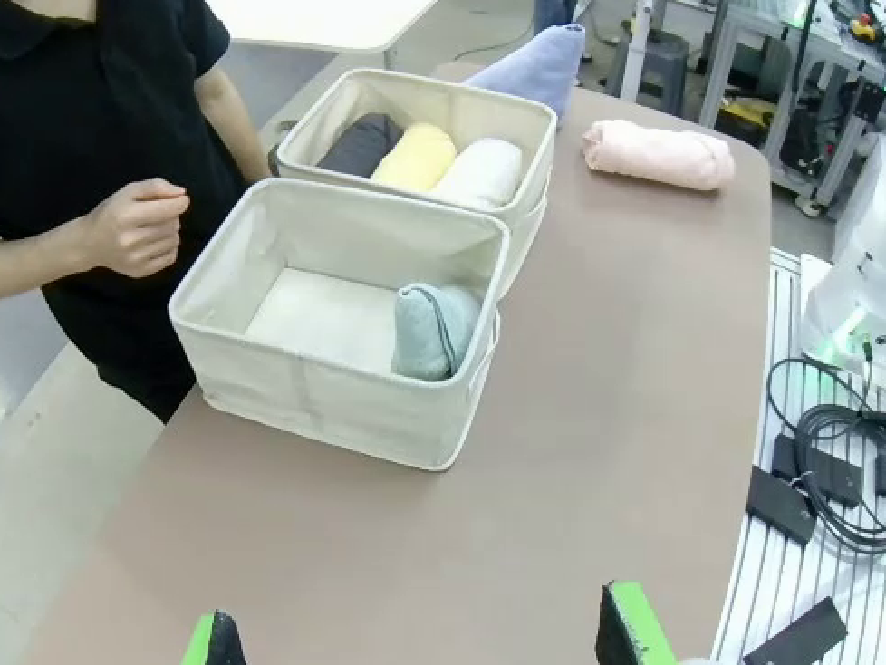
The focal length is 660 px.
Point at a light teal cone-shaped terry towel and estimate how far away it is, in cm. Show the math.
Position in the image: (435, 332)
Edge pixels: (395, 330), (471, 335)
Span in the image = √((471 − 395)² + (335 − 330)²) = 76 px
True span ≈ 6.6 cm
Depth = focal length × true span ÷ span in the image = 660 × 6.6 ÷ 76 = 57.3 cm
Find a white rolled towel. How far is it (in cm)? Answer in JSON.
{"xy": [481, 171], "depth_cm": 72.6}
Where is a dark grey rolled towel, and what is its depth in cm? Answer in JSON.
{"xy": [357, 144], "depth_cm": 78.7}
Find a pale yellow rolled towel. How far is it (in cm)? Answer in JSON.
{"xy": [417, 160], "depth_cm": 74.5}
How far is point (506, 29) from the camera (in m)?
2.855
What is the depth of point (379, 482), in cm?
63.4
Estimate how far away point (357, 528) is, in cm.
61.3
